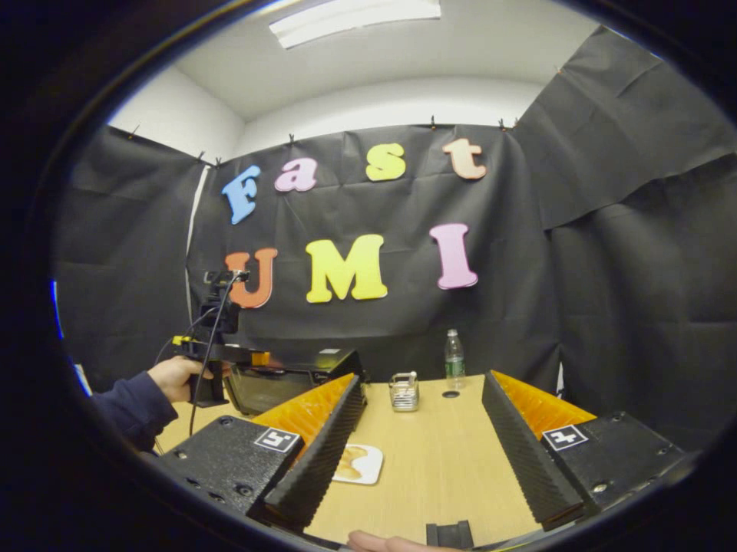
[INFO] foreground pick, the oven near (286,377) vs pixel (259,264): The oven near (286,377)
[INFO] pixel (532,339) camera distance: 851 mm
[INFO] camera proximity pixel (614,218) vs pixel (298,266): Pixel (614,218)
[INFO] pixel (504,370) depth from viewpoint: 860 mm
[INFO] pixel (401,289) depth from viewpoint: 1007 mm
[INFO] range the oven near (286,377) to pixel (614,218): 1087 mm
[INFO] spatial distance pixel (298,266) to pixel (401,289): 485 mm
